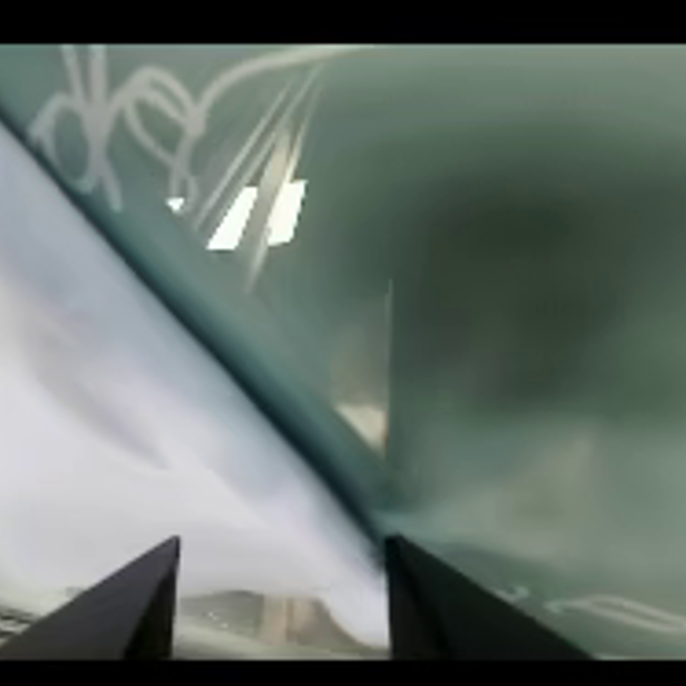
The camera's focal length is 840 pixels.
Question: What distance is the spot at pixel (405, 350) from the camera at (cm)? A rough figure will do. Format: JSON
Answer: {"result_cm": 15}

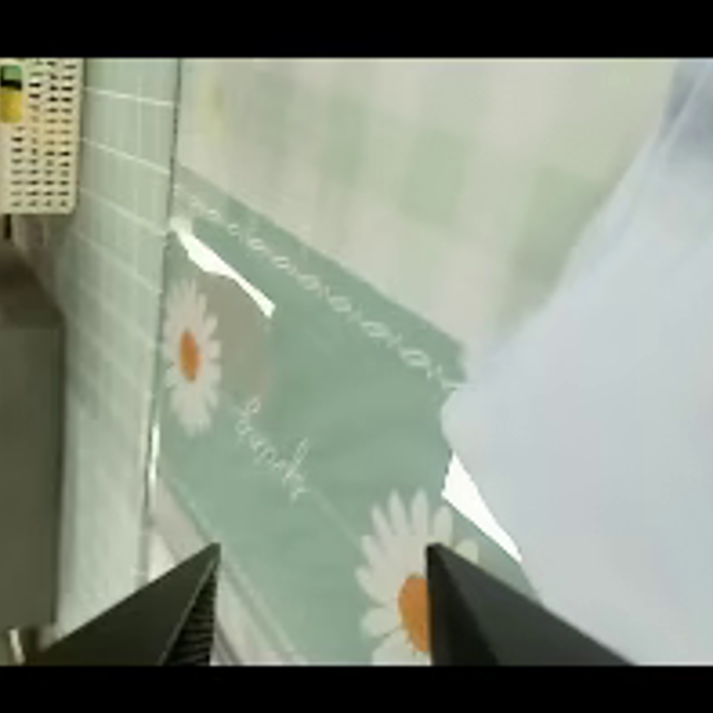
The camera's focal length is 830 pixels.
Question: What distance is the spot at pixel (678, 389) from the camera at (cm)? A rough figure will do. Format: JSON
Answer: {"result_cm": 26}

